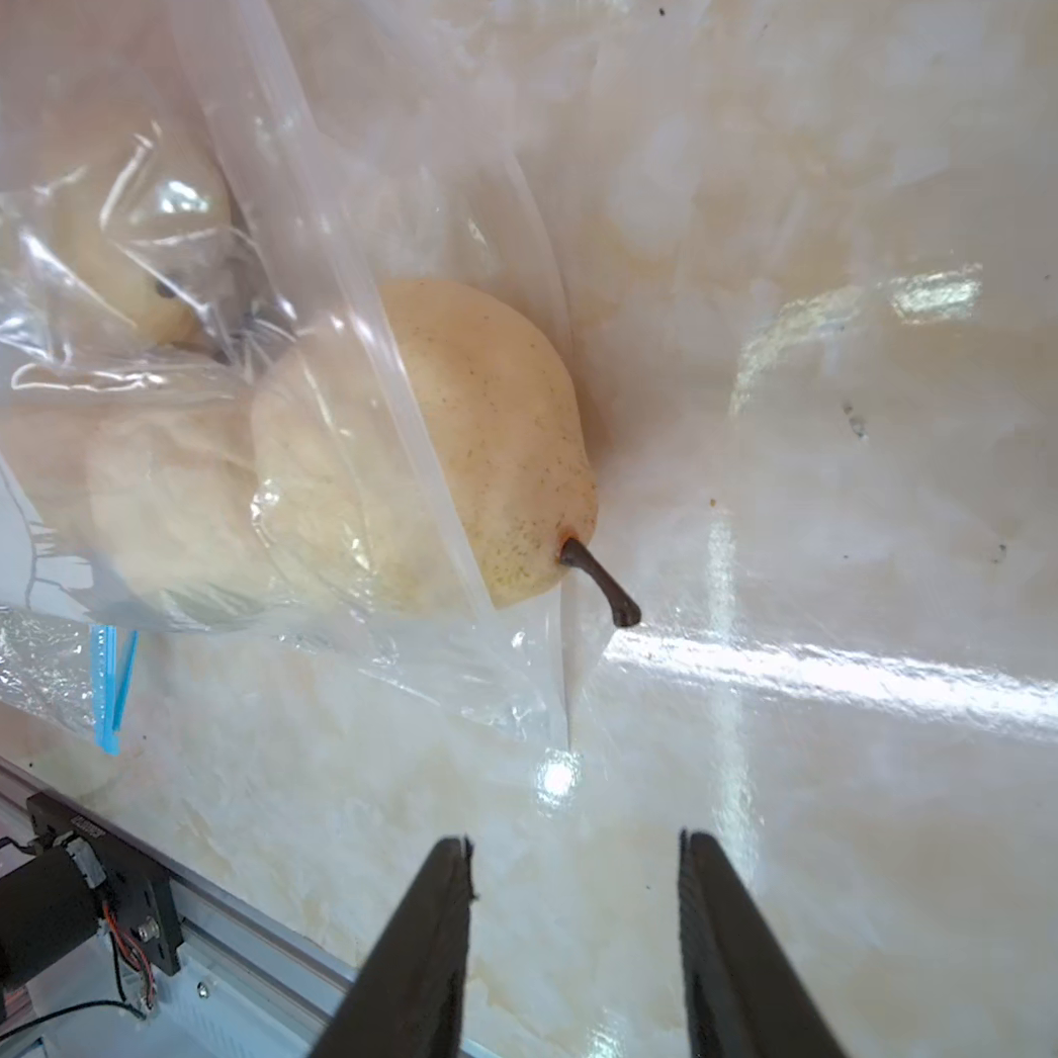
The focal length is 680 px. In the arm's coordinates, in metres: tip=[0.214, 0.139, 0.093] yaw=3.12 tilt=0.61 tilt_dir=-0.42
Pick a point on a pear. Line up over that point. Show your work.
Pear: pixel (485, 432)
Where the gripper would land: (763, 641)
Offset right in the image ≈ -0.039 m
Offset up in the image ≈ 0.052 m
Image right, in the arm's axes = (cos(yaw), sin(yaw)) = (cos(3.12), sin(3.12)) = (-1.000, 0.022)
Image up, in the arm's axes = (-sin(yaw), cos(yaw)) = (-0.022, -1.000)
Move = offset right × image right + offset up × image up = -0.039 × (-1.000, 0.022) + 0.052 × (-0.022, -1.000) = (0.038, -0.053) m
Goal = tip + move = (0.214, 0.139) + (0.038, -0.053) = (0.252, 0.086) m
Length of the move = √(0.038² + (-0.053)²) = 0.065 m
Already lined up (within 0.02 m)? 0.065 ≥ 0.02, so no
